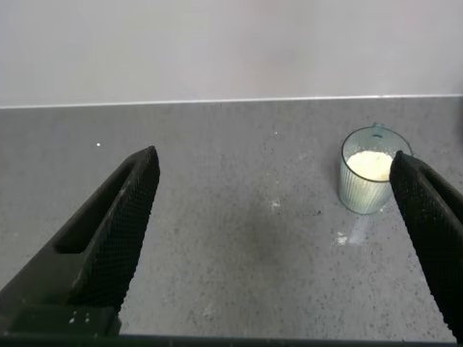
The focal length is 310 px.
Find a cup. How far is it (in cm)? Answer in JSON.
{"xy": [367, 183], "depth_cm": 38.2}
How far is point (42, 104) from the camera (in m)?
0.702
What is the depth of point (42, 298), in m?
0.064
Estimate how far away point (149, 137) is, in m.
0.605
